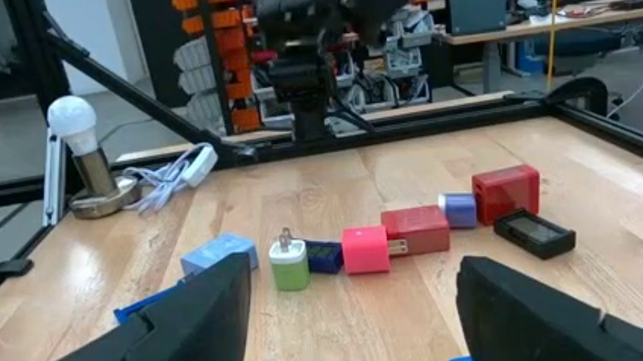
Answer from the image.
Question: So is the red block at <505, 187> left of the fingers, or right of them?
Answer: Right.

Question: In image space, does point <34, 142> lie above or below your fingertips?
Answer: Above.

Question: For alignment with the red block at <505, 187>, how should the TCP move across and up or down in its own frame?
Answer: Right 17.6 cm, down 10.4 cm.

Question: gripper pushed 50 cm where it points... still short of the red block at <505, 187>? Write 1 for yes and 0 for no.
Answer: 0

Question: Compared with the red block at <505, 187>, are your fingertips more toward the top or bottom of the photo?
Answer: Bottom.

